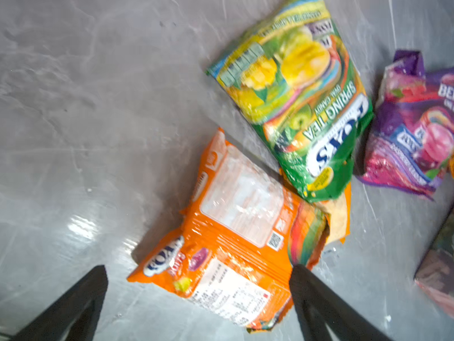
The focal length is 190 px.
> Sideways bump of the purple packet seen at 424,102 with the gripper: trailing edge is left or right, camera view? Format: JSON
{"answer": "left"}
> Scanning the image from right to left, is the glossy orange packet seen at 250,230 passed before the purple packet seen at 424,102? Format: JSON
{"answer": "no"}
> Is the glossy orange packet seen at 250,230 inside a full-height crop that spans from the image's left edge to the gripper? Format: JSON
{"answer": "no"}
> Reading the image line by line, starting at the top like a page of text, which of the glossy orange packet seen at 250,230 or the purple packet seen at 424,102 comes later? Format: JSON
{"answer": "the glossy orange packet"}
